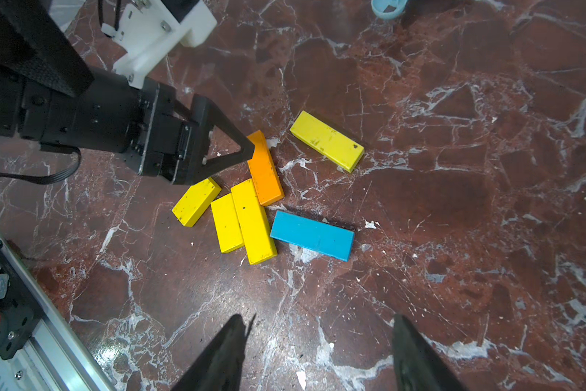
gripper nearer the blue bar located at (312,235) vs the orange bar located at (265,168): The blue bar.
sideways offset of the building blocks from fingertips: 2.9 inches left.
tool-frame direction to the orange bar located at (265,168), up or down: Down.
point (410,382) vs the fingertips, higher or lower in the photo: Lower.
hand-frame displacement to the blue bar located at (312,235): 0.2 inches left, 3.1 inches down and 6.0 inches forward.
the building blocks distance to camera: 11.3 inches.
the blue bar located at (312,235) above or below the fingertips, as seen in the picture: Above.
